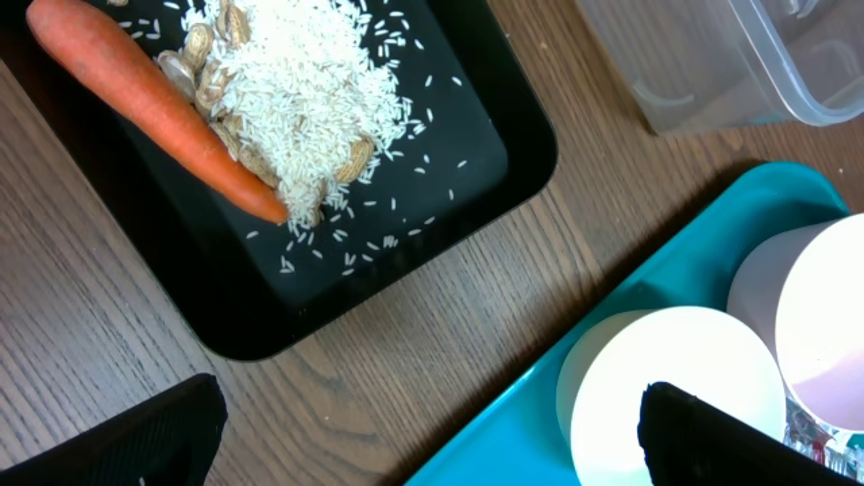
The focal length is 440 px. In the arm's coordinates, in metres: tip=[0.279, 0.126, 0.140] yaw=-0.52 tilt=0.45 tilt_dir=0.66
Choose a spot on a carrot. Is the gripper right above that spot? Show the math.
Carrot: pixel (83, 38)
Going straight down, the gripper lands at: (383, 294)
Error right in the picture: about -0.127 m
Error up in the picture: about 0.114 m
Picture right, in the arm's axes = (cos(yaw), sin(yaw)) = (cos(-0.52), sin(-0.52)) = (0.868, -0.497)
Picture up, in the arm's axes = (-sin(yaw), cos(yaw)) = (0.497, 0.868)
Move = error right * picture right + error up * picture up = -0.127 * (0.868, -0.497) + 0.114 * (0.497, 0.868) = (-0.054, 0.162) m
Target = tip + move = (0.279, 0.126) + (-0.054, 0.162) = (0.225, 0.288) m
Length of the move = sqrt((-0.054)^2 + 0.162^2) = 0.171 m
Lined up (within 0.02 m)? 0.171 >= 0.02, so no
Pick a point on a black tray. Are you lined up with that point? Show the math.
Black tray: pixel (253, 308)
Going straight down, the gripper lands at: (383, 294)
Error right in the picture: about -0.067 m
Error up in the picture: about -0.006 m
Picture right, in the arm's axes = (cos(yaw), sin(yaw)) = (cos(-0.52), sin(-0.52)) = (0.868, -0.497)
Picture up, in the arm's axes = (-sin(yaw), cos(yaw)) = (0.497, 0.868)
Move = error right * picture right + error up * picture up = -0.067 * (0.868, -0.497) + (-0.006) * (0.497, 0.868) = (-0.061, 0.028) m
Target = tip + move = (0.279, 0.126) + (-0.061, 0.028) = (0.218, 0.154) m
Length of the move = sqrt((-0.061)^2 + 0.028^2) = 0.067 m
Lined up (within 0.02 m)? 0.067 >= 0.02, so no
